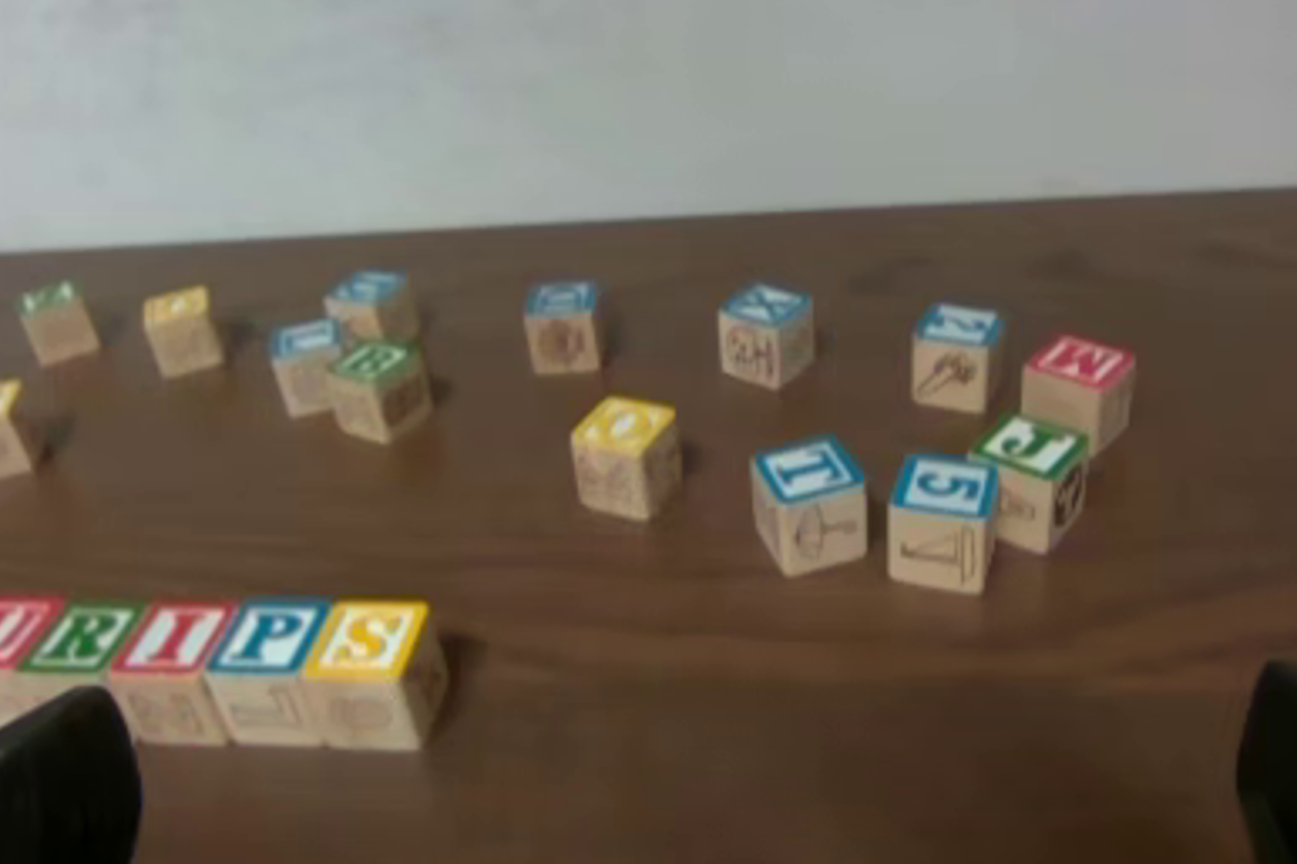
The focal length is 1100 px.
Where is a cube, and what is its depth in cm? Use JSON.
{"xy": [804, 499], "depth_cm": 34.8}
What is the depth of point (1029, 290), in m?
0.514
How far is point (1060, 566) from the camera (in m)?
0.353
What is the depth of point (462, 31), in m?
0.594
